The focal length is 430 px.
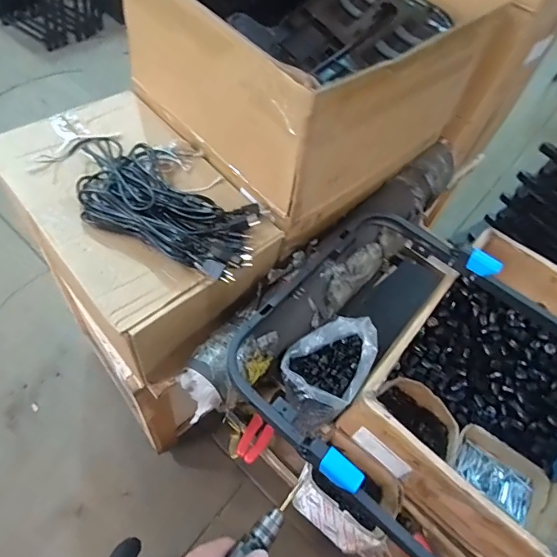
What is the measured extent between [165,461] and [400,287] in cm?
95.2

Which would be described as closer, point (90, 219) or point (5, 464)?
point (90, 219)

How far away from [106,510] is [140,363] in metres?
0.88

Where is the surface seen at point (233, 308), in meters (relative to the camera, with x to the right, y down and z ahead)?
(-0.089, 0.058, 0.832)

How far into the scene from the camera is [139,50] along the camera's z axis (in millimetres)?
848

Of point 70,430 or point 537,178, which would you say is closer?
point 70,430

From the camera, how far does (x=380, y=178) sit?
963mm

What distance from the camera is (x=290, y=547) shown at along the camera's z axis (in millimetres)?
1333

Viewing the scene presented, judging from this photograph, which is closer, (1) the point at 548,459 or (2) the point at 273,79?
(2) the point at 273,79

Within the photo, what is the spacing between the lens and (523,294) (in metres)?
0.99

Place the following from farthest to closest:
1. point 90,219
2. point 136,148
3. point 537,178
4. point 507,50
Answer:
1. point 537,178
2. point 507,50
3. point 136,148
4. point 90,219

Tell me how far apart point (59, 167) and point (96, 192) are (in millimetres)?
140

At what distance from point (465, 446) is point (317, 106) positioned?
2.211ft

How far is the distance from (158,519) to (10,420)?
60.6cm

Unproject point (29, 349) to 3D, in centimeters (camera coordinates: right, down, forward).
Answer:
(-94.3, 26.8, 157.6)

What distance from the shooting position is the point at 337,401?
71.5 cm

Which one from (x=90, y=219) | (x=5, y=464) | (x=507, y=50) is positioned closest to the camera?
(x=90, y=219)

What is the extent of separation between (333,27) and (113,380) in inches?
51.23

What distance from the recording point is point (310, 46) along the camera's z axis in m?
0.77

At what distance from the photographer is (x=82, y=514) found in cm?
132.0

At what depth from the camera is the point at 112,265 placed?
72.5 cm

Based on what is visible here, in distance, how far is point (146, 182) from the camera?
83.0 centimetres

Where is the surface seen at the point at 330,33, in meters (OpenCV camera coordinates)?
(0.098, -0.467, 0.798)
